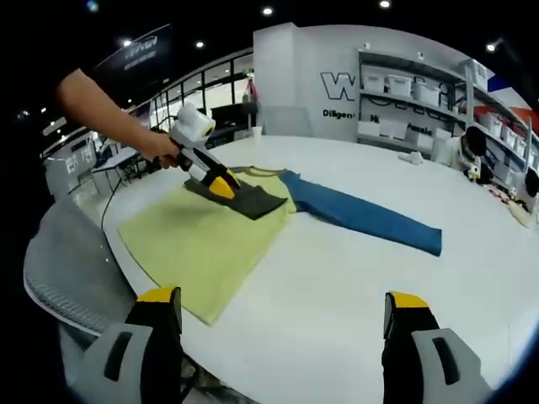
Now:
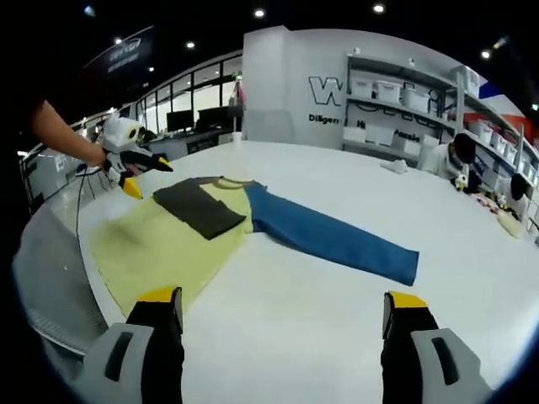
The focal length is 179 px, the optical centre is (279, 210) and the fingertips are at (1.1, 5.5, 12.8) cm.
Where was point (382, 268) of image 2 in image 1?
[413, 241]
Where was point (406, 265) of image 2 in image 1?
[432, 240]
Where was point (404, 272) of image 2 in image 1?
[431, 245]
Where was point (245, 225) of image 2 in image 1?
[288, 206]
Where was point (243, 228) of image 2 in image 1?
[287, 209]
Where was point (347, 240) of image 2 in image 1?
[381, 219]
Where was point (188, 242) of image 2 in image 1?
[232, 223]
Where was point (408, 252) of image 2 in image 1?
[433, 230]
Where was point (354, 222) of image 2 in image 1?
[383, 204]
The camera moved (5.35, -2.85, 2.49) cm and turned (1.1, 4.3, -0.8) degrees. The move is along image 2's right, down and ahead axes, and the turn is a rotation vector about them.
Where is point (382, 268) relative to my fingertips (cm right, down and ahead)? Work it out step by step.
In image 1: (413, 241)
Lens distortion: too large to triangulate
Depth ≈ 23.3 cm
Right of the camera ≈ 16.0 cm
Down from the camera ≈ 9.0 cm
Offset = (right, down, depth) - fingertips = (16.0, 9.0, 23.3) - (1.1, 5.5, 12.8) = (14.9, 3.5, 10.5) cm
Would closing now pinch that exact spot? no
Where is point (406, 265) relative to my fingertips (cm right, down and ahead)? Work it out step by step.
In image 1: (432, 240)
Lens distortion: too large to triangulate
Depth ≈ 23.0 cm
Right of the camera ≈ 21.1 cm
Down from the camera ≈ 9.2 cm
Offset = (right, down, depth) - fingertips = (21.1, 9.2, 23.0) - (1.1, 5.5, 12.8) = (20.0, 3.7, 10.2) cm
Would closing now pinch that exact spot? no
